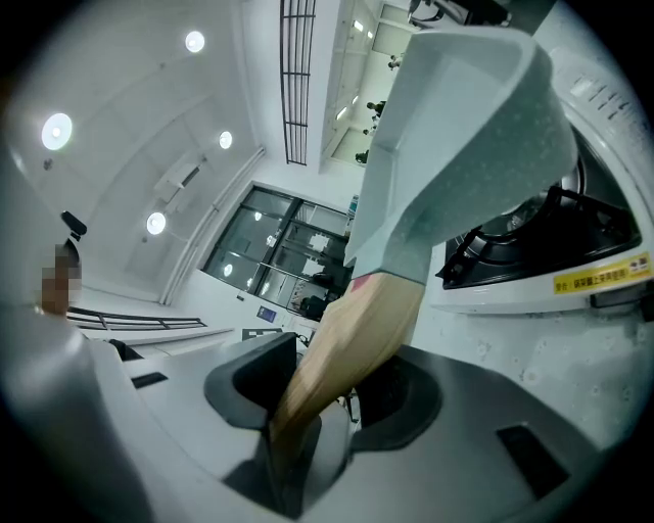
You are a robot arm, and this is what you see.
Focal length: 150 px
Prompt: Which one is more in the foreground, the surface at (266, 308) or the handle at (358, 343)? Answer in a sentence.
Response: The handle at (358, 343) is nearer the lens.

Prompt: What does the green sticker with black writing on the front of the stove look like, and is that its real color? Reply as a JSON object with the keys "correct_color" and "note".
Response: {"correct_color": "yellow", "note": "The sticker on the front of the stove is yellow with black writing, not green."}

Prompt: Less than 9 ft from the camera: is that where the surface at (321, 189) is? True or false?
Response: False.

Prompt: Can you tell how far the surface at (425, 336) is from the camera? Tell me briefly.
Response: 0.9 ft from the camera.

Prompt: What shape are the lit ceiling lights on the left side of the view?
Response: The lit ceiling lights on the left are round.

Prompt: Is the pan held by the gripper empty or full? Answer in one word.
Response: Empty

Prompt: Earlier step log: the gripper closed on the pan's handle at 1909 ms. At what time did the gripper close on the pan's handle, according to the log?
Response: According to the log, the gripper closed on the pan's handle at 1909 ms.

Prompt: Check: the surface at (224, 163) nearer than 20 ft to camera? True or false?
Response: True.

